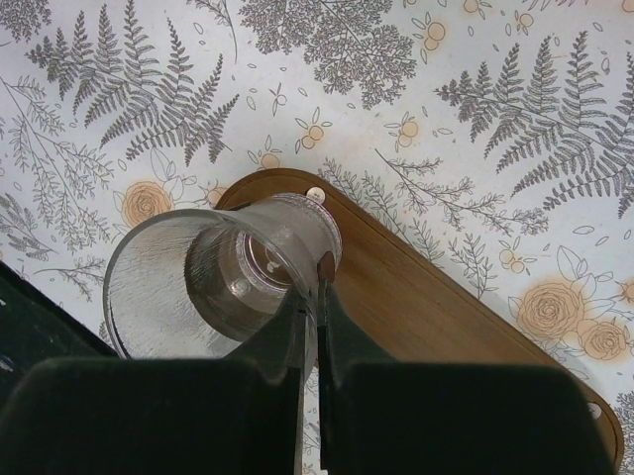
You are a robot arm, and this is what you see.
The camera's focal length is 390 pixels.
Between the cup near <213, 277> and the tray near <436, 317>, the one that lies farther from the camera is the tray.
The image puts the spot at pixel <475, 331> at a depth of 24.2 centimetres.
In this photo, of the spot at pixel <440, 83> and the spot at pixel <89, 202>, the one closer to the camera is the spot at pixel <440, 83>.
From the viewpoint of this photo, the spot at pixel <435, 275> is 24.1 centimetres away.
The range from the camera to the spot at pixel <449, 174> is 25.2 centimetres.
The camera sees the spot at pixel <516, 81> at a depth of 23.6 centimetres.
